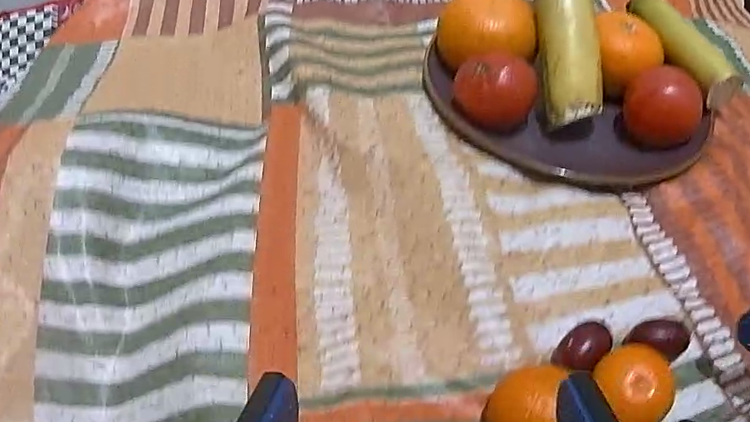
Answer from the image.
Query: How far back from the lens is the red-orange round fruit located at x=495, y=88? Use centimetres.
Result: Approximately 26.4 cm.
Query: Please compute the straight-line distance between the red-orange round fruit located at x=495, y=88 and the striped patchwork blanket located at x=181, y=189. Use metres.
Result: Approximately 0.179 m.
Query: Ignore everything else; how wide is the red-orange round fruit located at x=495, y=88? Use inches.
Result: Approximately 1.8 in.
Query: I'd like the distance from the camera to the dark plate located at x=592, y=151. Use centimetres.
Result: Approximately 28.8 cm.
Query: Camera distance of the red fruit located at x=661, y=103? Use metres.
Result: Approximately 0.263 m.
